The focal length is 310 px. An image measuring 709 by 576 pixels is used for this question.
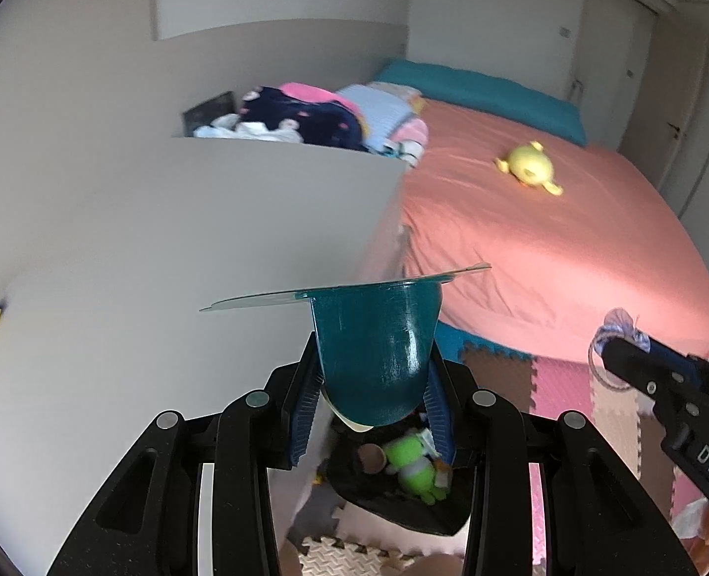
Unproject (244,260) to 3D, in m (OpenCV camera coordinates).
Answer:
(-0.102, -0.025, 0.270)

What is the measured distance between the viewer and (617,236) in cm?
69.2

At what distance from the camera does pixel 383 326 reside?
0.10 meters

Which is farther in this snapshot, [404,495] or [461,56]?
[461,56]

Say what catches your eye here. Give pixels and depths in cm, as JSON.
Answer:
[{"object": "green plush", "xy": [413, 463], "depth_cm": 66.9}, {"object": "yellow plush toy", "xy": [529, 168], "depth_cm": 86.3}, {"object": "salmon sheet", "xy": [544, 245], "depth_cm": 65.5}, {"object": "open black bag", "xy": [401, 502], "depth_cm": 51.7}, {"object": "teal plastic cup", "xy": [378, 349], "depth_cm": 9.8}]

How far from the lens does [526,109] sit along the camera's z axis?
4.229 feet

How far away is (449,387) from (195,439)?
0.257 feet

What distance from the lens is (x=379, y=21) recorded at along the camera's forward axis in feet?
4.35

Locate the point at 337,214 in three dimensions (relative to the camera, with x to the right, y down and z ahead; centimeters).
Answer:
(-1.8, -7.5, 30.8)

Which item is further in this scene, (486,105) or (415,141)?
(486,105)

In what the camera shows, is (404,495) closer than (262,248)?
No

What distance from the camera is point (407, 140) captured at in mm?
907

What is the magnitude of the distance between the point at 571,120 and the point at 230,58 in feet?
5.80

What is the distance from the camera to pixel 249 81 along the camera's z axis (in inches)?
25.38

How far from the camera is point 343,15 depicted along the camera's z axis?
0.93 metres

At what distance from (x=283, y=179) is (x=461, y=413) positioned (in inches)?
13.84

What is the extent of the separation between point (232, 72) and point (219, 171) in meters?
0.42

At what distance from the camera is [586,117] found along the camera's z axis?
5.652 ft
